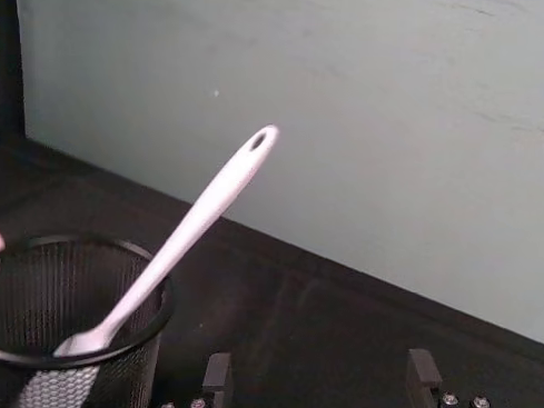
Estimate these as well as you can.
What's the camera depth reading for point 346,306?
approx. 39.1 centimetres

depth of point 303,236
approx. 80.9 centimetres

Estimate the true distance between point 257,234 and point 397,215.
approx. 35.3 centimetres

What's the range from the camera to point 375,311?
approx. 39.1 centimetres

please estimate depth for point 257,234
approx. 46.1 centimetres

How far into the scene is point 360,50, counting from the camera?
approx. 65.2 centimetres

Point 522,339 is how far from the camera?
approx. 40.1 centimetres

